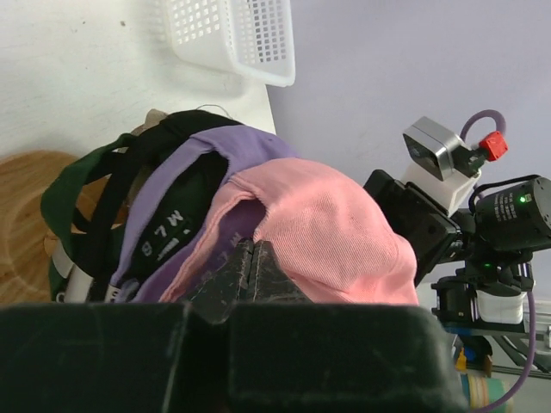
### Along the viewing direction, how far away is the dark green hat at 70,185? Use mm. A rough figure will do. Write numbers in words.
One hundred sixty-nine millimetres

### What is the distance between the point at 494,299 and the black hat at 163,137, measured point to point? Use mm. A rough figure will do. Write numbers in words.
Five hundred eleven millimetres

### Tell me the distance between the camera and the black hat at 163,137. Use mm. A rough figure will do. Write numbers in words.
One hundred eighty-six millimetres

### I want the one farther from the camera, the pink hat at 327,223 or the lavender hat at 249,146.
The lavender hat

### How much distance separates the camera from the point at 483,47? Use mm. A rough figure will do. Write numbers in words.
Six hundred forty-nine millimetres

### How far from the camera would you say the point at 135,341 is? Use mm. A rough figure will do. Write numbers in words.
Thirty-three millimetres

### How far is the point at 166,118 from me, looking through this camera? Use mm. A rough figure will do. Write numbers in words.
Two hundred one millimetres

